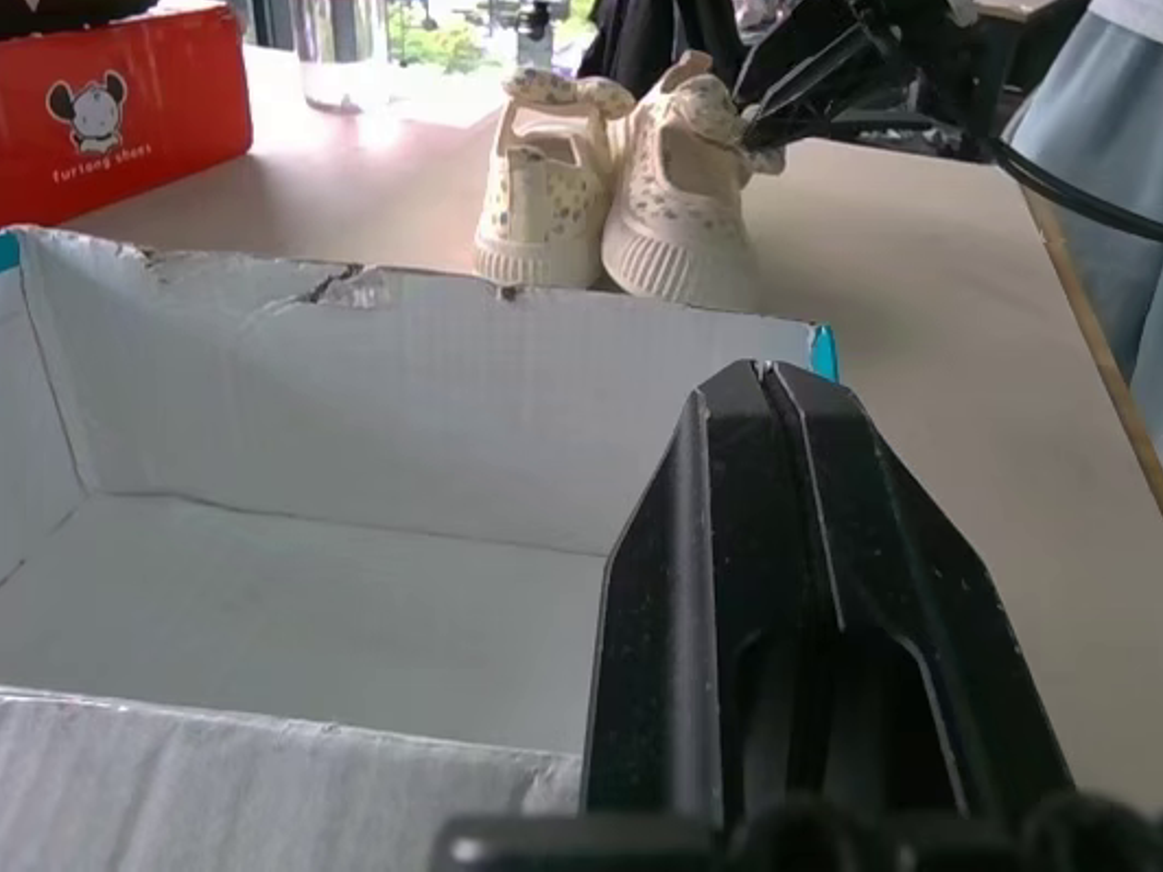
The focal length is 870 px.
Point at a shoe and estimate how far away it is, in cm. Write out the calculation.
Pixel: (551, 173)
Edges: (490, 169), (610, 193)
Size in the image = √((610 - 490)² + (193 - 169)²) = 122 px
Actual size ≈ 5.8 cm
Distance = focal length × actual size / size in the image = 870 × 5.8 / 122 = 41.4 cm
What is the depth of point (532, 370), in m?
0.224
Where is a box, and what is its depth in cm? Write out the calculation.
Pixel: (110, 112)
Edges: (95, 30), (128, 195)
Size in the image = √((128 - 95)² + (195 - 30)²) = 168 px
Actual size ≈ 8.1 cm
Distance = focal length × actual size / size in the image = 870 × 8.1 / 168 = 41.9 cm
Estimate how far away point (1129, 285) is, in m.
0.765
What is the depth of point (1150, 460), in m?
0.344
